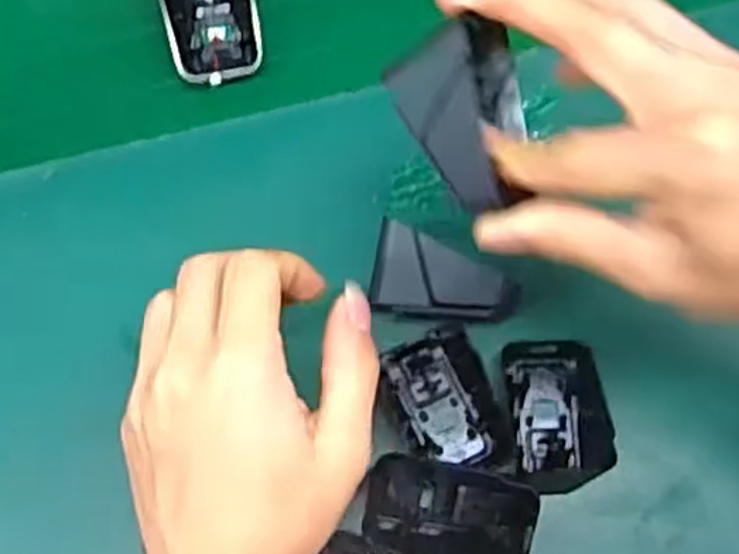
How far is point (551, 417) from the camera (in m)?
0.405
